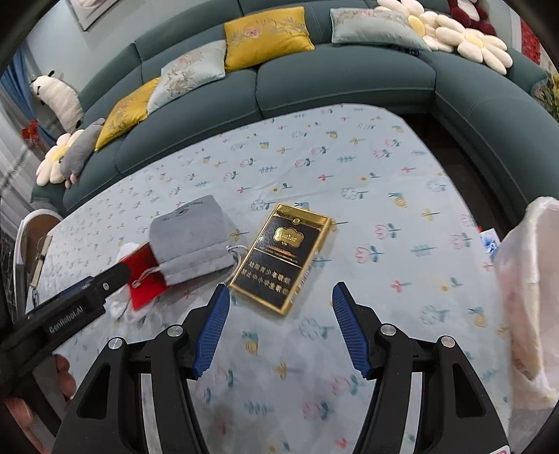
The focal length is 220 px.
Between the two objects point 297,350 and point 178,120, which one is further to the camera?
point 178,120

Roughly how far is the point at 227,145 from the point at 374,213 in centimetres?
24.9

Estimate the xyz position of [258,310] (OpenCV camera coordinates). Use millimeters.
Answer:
(-19, 63, 172)

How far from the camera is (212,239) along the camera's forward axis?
0.628 feet

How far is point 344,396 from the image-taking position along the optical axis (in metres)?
0.120

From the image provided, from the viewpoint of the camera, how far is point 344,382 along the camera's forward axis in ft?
0.413

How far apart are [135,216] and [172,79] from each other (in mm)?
822

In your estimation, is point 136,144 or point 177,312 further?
point 136,144

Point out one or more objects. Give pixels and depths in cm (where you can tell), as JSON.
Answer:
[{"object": "grey drawstring pouch", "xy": [192, 241], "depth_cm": 18.5}, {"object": "white plastic bag", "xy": [524, 297]}]

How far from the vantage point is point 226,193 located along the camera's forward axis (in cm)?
25.8

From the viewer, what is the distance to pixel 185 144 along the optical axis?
2.318 feet

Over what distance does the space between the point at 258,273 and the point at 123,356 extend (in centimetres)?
13.0

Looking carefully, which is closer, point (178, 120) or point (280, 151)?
point (280, 151)

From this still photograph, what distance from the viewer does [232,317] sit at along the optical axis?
0.573 ft

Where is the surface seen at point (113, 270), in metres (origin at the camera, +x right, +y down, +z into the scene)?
(-0.130, 0.027, 0.130)

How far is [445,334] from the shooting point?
0.387ft

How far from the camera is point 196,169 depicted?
0.309m

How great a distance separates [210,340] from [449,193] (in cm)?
24.6
